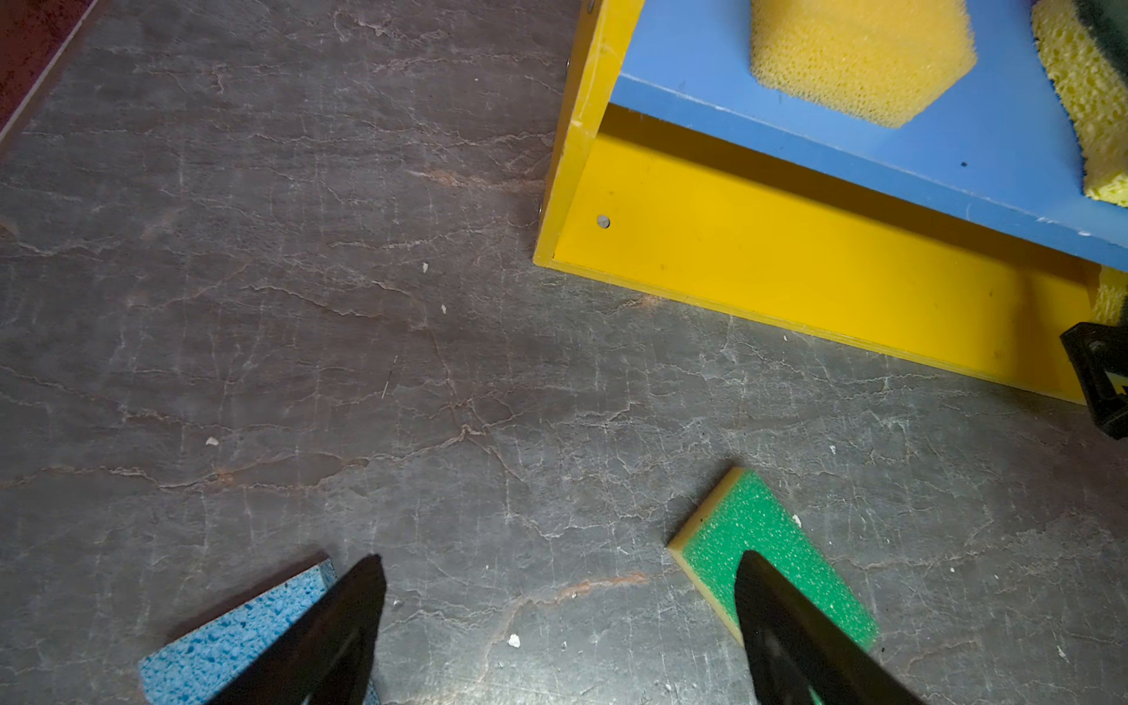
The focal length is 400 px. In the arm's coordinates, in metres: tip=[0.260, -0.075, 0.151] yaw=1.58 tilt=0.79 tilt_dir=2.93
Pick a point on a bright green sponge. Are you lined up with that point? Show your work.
Bright green sponge: pixel (742, 520)
Where the gripper would land if lowered vertically: (509, 518)
Gap right in the image ≈ 0.137 m
Gap up in the image ≈ -0.002 m
Image right, in the arm's axes = (cos(yaw), sin(yaw)) = (cos(1.58), sin(1.58)) = (-0.009, 1.000)
Image up, in the arm's axes = (-sin(yaw), cos(yaw)) = (-1.000, -0.009)
Move = gap right · image right + gap up · image up = 0.137 · (-0.009, 1.000) + (-0.002) · (-1.000, -0.009) = (0.001, 0.137) m
Target = tip + move = (0.260, -0.075) + (0.001, 0.137) = (0.261, 0.062) m
Distance to move = √(0.001² + 0.137²) = 0.137 m
Lined up (within 0.02 m)? 0.137 ≥ 0.02, so no
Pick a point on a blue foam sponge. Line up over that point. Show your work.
Blue foam sponge: pixel (201, 662)
Where the gripper would land if lowered vertically: (509, 518)
Gap right in the image ≈ -0.135 m
Gap up in the image ≈ -0.052 m
Image right, in the arm's axes = (cos(yaw), sin(yaw)) = (cos(1.58), sin(1.58)) = (-0.009, 1.000)
Image up, in the arm's axes = (-sin(yaw), cos(yaw)) = (-1.000, -0.009)
Move = gap right · image right + gap up · image up = -0.135 · (-0.009, 1.000) + (-0.052) · (-1.000, -0.009) = (0.053, -0.135) m
Target = tip + move = (0.260, -0.075) + (0.053, -0.135) = (0.313, -0.210) m
Distance to move = √(0.053² + (-0.135)²) = 0.145 m
Lined up to begin with (within 0.02 m)? 0.145 ≥ 0.02, so no
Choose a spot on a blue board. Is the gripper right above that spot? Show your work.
Blue board: pixel (996, 123)
Where the gripper would land if lowered vertically: (509, 518)
Gap right in the image ≈ 0.197 m
Gap up in the image ≈ 0.159 m
Image right, in the arm's axes = (cos(yaw), sin(yaw)) = (cos(1.58), sin(1.58)) = (-0.009, 1.000)
Image up, in the arm's axes = (-sin(yaw), cos(yaw)) = (-1.000, -0.009)
Move = gap right · image right + gap up · image up = 0.197 · (-0.009, 1.000) + 0.159 · (-1.000, -0.009) = (-0.161, 0.196) m
Target = tip + move = (0.260, -0.075) + (-0.161, 0.196) = (0.099, 0.121) m
Distance to move = √((-0.161)² + 0.196²) = 0.254 m
Lined up (within 0.02 m)? 0.254 ≥ 0.02, so no
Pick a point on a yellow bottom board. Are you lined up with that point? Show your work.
Yellow bottom board: pixel (738, 233)
Where the gripper would land if lowered vertically: (509, 518)
Gap right in the image ≈ 0.164 m
Gap up in the image ≈ 0.184 m
Image right, in the arm's axes = (cos(yaw), sin(yaw)) = (cos(1.58), sin(1.58)) = (-0.009, 1.000)
Image up, in the arm's axes = (-sin(yaw), cos(yaw)) = (-1.000, -0.009)
Move = gap right · image right + gap up · image up = 0.164 · (-0.009, 1.000) + 0.184 · (-1.000, -0.009) = (-0.185, 0.162) m
Target = tip + move = (0.260, -0.075) + (-0.185, 0.162) = (0.075, 0.087) m
Distance to move = √((-0.185)² + 0.162²) = 0.246 m
Lined up (within 0.02 m)? 0.246 ≥ 0.02, so no
